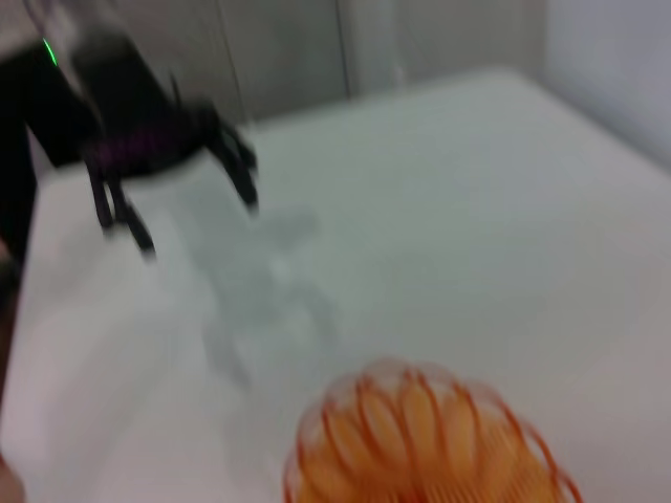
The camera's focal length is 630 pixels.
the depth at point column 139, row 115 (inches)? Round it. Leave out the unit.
16

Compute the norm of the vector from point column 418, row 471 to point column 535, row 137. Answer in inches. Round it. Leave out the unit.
19

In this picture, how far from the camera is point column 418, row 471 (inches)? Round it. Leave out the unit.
14

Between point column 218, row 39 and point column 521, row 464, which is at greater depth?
point column 218, row 39

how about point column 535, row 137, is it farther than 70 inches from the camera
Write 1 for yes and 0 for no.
0

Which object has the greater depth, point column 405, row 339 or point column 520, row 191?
point column 520, row 191

